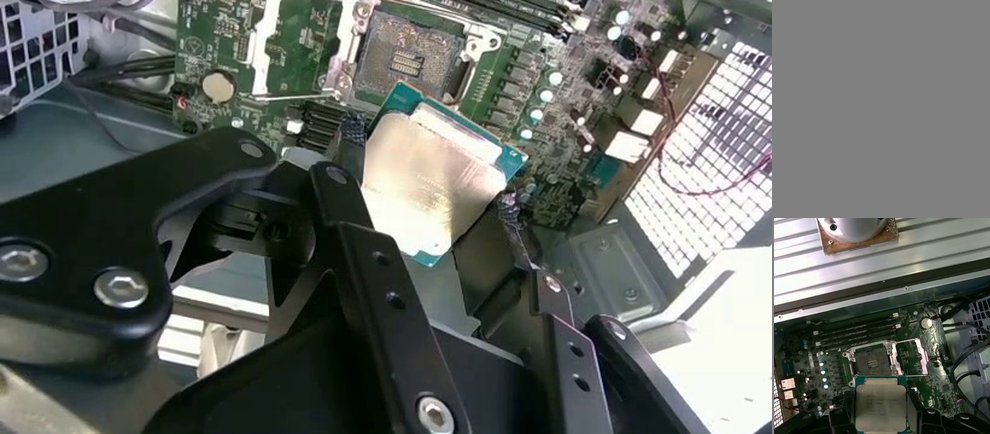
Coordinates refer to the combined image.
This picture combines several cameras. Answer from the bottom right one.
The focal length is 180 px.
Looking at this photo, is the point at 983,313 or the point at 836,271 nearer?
the point at 983,313

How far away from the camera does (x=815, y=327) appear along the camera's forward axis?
0.326 m

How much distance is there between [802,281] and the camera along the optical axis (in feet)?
1.149

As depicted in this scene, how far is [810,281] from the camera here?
351mm

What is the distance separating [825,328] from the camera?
12.94 inches

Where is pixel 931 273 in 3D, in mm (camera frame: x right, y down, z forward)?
(52, -55, 193)

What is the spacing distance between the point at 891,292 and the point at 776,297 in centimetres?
27.0

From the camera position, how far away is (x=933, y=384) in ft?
1.089

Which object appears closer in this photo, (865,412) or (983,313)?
(865,412)

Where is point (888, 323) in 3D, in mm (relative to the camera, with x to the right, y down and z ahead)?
(12, -5, 334)

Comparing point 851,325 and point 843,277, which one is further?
point 843,277

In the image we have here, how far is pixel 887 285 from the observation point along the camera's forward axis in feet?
0.626

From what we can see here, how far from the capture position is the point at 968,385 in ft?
1.138

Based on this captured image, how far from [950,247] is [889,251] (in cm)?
12.1

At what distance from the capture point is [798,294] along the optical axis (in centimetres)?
34.8

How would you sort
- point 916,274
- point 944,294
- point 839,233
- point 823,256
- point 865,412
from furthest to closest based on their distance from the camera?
1. point 823,256
2. point 839,233
3. point 944,294
4. point 916,274
5. point 865,412

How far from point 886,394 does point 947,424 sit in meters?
0.058

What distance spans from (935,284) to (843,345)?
8.01 inches

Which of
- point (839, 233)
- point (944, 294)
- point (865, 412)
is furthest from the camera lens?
point (839, 233)

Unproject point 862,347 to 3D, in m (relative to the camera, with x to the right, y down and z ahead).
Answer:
(-0.036, 0.040, 0.329)

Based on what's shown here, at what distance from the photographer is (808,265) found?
354 millimetres

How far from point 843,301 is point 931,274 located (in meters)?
0.097

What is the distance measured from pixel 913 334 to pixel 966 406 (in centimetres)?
16.6
